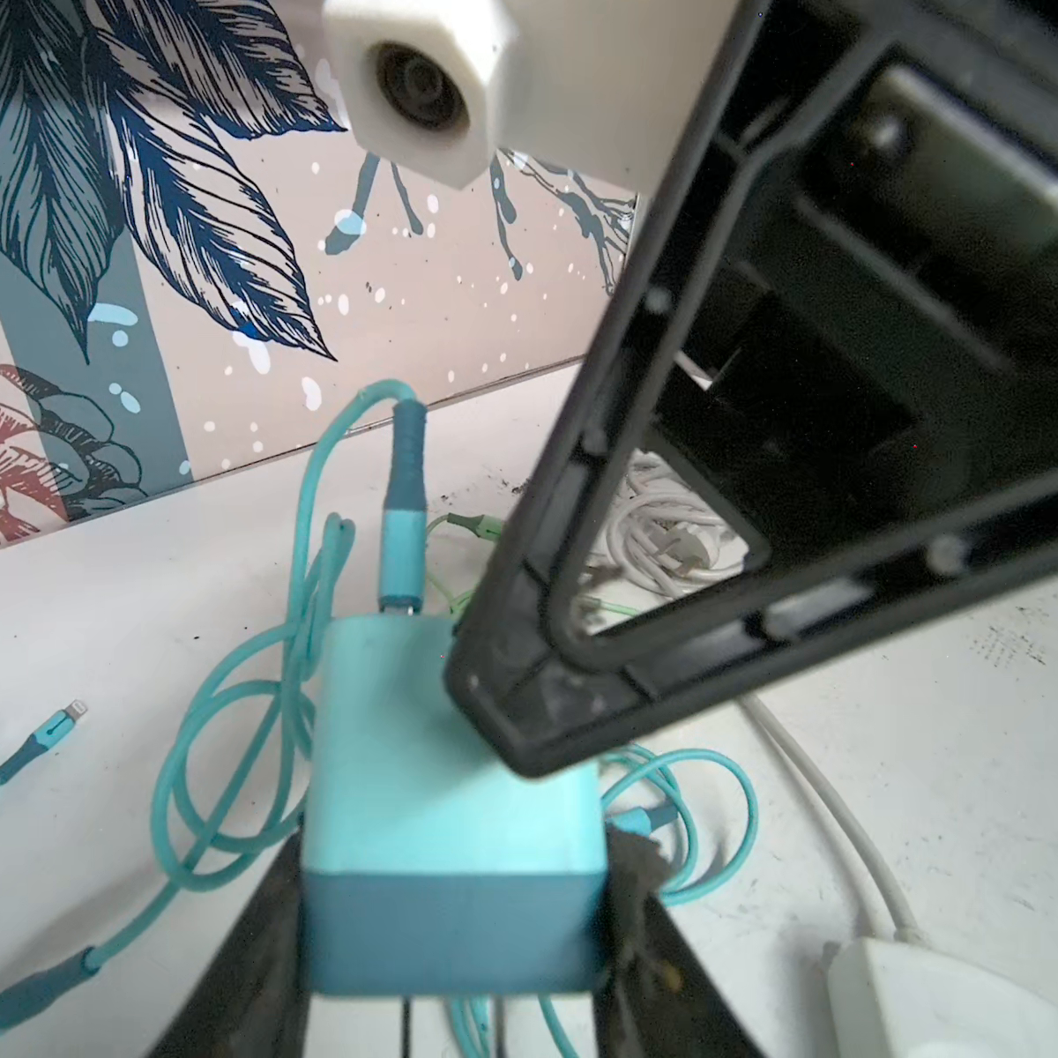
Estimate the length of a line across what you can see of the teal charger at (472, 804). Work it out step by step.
Real span: about 3.9 cm
Opposite edges: (307, 804), (599, 804)
Span in pixels = 599 - 307 = 292 px
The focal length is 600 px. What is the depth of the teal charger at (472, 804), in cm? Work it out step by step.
Distance = focal length * real span / span in pixels = 600 * 3.9 / 292 = 8.0 cm
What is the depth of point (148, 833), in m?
0.22
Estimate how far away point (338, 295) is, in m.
0.50
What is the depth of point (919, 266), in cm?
5.9
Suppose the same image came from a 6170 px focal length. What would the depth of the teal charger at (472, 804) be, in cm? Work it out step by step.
Distance = focal length * real span / span in pixels = 6170 * 3.9 / 292 = 82.4 cm
